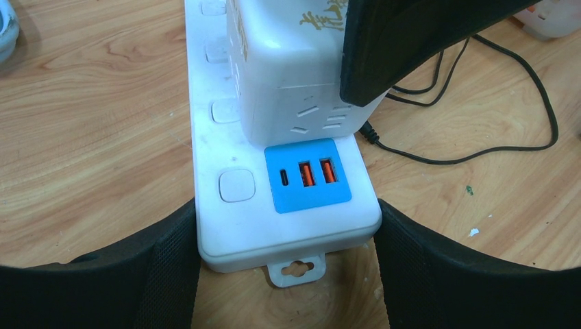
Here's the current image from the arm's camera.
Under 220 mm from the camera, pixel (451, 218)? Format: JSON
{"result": true}
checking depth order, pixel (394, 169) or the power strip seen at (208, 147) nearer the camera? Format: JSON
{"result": "power strip seen at (208, 147)"}
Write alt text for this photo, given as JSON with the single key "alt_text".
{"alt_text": "Close view of a white power strip with a blue USB panel on a wooden surface, framed by dark gripper fingers"}
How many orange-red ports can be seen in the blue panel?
Two
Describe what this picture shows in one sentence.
A white power strip with a blue panel of USB ports lies on a wood-grain surface between dark gripper fingers, with a white block-shaped item on top of it and a black cable behind.
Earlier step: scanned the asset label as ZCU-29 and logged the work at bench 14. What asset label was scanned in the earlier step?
ZCU-29
